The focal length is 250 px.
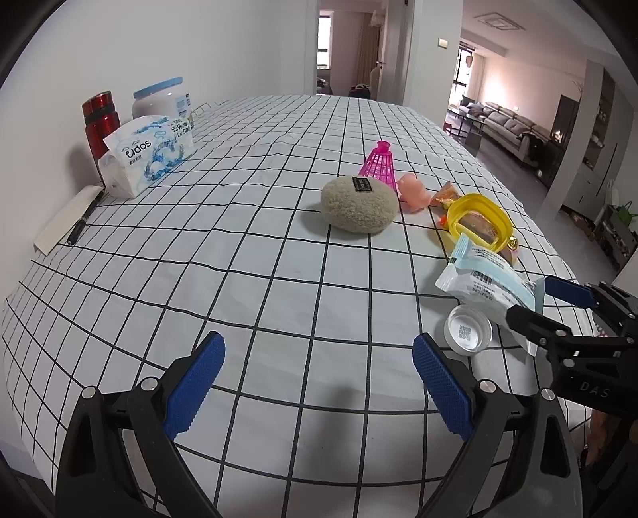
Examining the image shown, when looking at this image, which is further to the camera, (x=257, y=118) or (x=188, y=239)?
(x=257, y=118)

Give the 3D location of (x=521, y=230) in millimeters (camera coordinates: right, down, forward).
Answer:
(299, -54, 268)

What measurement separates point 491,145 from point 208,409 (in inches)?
211.84

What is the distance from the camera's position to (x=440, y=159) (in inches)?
15.73

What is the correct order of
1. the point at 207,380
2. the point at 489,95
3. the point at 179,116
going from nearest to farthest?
the point at 207,380 < the point at 179,116 < the point at 489,95

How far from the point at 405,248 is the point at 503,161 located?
428.0 cm

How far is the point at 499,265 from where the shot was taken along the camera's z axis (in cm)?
16.8

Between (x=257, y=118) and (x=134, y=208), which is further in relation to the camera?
(x=257, y=118)

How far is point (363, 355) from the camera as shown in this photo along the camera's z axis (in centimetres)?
15.2

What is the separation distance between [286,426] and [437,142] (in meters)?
0.63

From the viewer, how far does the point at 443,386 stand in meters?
0.07

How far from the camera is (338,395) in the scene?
133mm

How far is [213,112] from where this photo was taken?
64.7 cm

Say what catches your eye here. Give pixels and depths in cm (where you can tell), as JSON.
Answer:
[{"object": "pink mesh cone", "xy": [379, 163]}, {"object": "packet", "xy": [487, 283], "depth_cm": 15.9}, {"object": "tissue pack", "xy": [148, 159], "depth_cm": 27.8}, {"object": "checked tablecloth", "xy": [247, 287], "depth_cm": 18.5}]

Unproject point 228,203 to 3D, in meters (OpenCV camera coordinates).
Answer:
(-0.106, -0.074, 0.263)

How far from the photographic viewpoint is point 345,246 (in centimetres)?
22.2

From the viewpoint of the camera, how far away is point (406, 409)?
12.6cm

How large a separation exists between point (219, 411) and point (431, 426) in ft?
0.43
